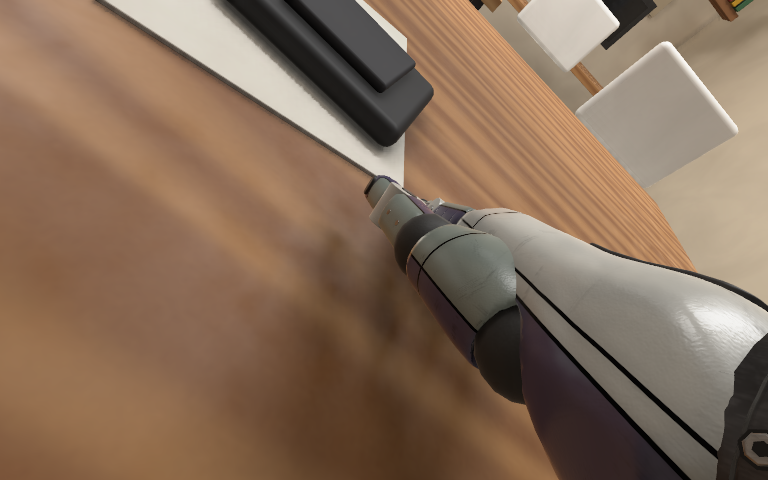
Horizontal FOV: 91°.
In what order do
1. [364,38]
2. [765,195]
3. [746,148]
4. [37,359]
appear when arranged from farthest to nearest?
[746,148], [765,195], [364,38], [37,359]

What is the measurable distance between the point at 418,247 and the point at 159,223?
0.283 ft

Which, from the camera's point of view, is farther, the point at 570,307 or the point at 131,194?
the point at 131,194

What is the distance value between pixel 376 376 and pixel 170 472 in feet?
0.240

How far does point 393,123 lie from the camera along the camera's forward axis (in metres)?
0.229

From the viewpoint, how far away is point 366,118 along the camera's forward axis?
0.744 feet

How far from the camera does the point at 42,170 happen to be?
0.365 ft

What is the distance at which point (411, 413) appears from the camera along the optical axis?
5.79 inches

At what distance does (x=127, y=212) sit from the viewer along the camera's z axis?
120mm

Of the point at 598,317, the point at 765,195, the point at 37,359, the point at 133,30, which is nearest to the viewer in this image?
the point at 598,317

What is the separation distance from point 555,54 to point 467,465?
2.602 m

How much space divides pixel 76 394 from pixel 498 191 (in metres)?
0.314

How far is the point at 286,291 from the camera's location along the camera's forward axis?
14.1cm

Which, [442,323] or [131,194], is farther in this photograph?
[131,194]

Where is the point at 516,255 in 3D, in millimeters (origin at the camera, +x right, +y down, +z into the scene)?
(32, 4, 90)

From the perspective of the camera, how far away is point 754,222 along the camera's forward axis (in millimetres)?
1927

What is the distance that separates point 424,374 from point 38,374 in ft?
0.413

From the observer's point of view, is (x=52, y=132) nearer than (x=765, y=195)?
Yes

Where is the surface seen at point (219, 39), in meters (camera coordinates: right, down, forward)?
(-0.085, -0.104, 0.195)

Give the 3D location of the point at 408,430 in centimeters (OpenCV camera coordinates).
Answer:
(0.9, 7.2, 14.2)

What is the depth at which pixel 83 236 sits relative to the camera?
10.9 cm

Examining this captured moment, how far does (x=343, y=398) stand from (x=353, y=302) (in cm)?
4.0

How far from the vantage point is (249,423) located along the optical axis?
109 mm
